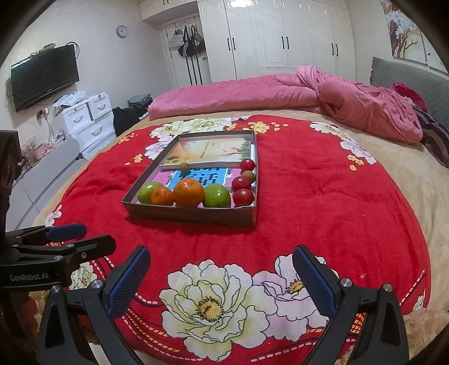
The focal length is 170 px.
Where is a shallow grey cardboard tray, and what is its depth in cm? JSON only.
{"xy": [194, 215], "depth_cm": 24.6}
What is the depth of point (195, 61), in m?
2.533
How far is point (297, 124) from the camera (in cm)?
48.6
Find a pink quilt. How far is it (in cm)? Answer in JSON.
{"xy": [281, 95], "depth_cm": 68.1}
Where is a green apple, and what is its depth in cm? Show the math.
Pixel: (148, 192)
Opposite edges: (140, 203), (154, 181)
Size in pixels = √((154 - 140)² + (203 - 181)²) = 26 px
True size ≈ 4.4 cm
Distance from the camera = focal length × true size / size in pixels = 170 × 4.4 / 26 = 28.8 cm
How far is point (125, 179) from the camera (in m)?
0.388
